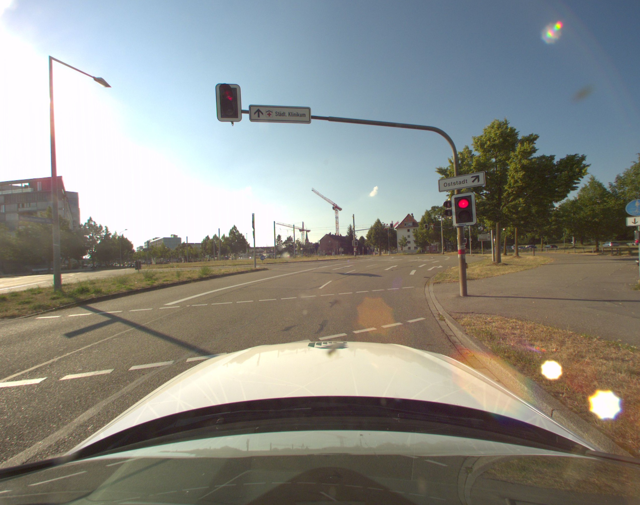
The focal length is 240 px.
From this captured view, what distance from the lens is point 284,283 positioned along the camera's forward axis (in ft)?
39.5

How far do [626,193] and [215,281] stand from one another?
30.3m

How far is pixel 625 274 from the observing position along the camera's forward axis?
9478 mm

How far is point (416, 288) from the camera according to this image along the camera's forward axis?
9629mm

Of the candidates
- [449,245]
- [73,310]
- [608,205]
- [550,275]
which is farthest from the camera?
[449,245]

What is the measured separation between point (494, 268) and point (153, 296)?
18123 mm

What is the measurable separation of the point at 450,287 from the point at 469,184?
13.1ft

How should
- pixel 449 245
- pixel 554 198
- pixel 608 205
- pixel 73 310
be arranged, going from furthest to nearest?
pixel 449 245 → pixel 608 205 → pixel 554 198 → pixel 73 310

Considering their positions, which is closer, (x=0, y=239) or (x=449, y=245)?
(x=0, y=239)

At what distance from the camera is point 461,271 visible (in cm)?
1439

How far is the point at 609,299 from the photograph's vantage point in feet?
19.4

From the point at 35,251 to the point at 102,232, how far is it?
13.1 m

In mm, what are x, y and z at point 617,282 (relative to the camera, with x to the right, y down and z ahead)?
(9839, 1041, 8030)

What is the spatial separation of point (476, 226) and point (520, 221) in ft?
171

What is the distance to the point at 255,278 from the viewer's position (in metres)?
15.1

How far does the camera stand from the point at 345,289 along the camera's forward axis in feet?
31.9

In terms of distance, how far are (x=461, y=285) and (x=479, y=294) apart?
6.39ft

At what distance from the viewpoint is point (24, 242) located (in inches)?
1646

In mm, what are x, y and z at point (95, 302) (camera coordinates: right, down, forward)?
(-7788, 1743, 8154)

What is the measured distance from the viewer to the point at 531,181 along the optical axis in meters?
13.6

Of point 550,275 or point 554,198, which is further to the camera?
point 554,198

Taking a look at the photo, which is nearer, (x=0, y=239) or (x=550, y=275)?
(x=550, y=275)

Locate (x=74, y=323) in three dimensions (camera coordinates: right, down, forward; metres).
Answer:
(-5.81, 1.66, 5.55)
